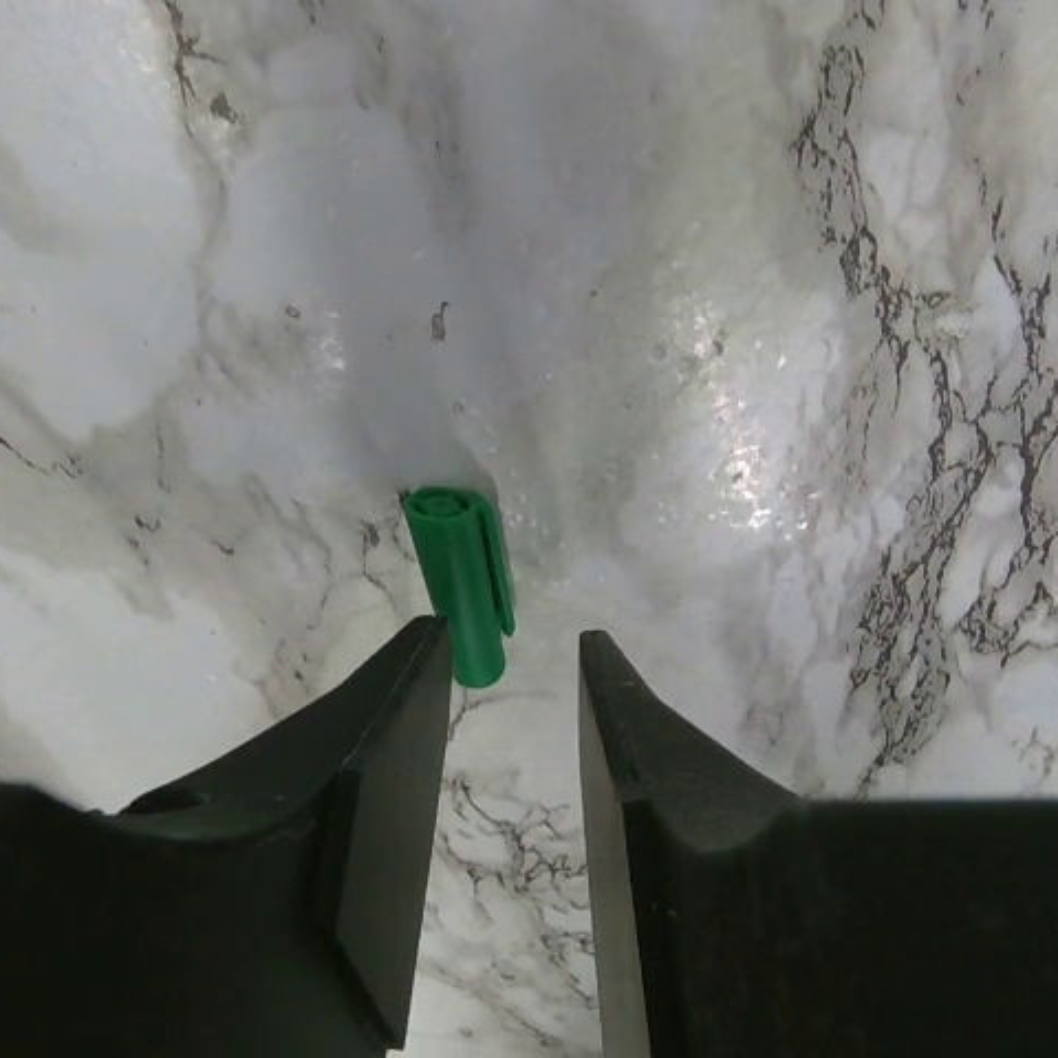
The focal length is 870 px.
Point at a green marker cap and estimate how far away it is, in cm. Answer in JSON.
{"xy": [455, 527], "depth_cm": 14.7}
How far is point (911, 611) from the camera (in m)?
0.176
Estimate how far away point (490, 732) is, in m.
0.190
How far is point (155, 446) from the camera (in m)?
0.144
